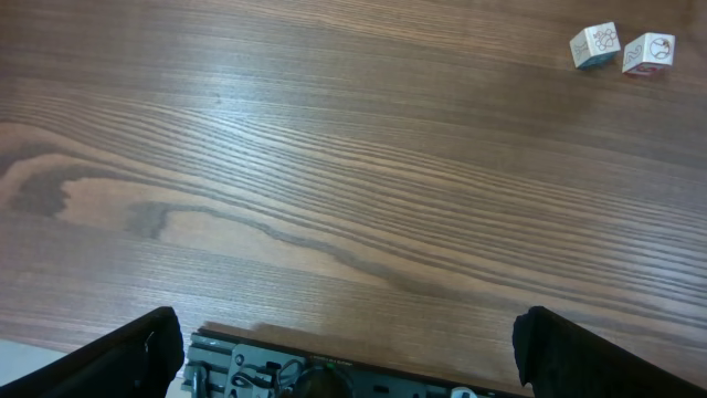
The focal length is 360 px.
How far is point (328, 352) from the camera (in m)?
0.38
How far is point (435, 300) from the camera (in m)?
0.38
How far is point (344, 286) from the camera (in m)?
0.39
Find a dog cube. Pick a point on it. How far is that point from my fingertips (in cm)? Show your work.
Where the fingertips would meet: at (350, 326), depth ≈ 9.5 cm
Dog cube: at (594, 45), depth ≈ 36.0 cm
Ahead = object depth − fingertip depth = 36.0 − 9.5 = 26.5 cm
Right of the fingertips ≈ 24.5 cm
Down from the fingertips ≈ -19.0 cm
Straight-line distance = √(ahead² + right² + down²) = √(26.5² + 24.5² + (-19.0)²) = 40.8 cm
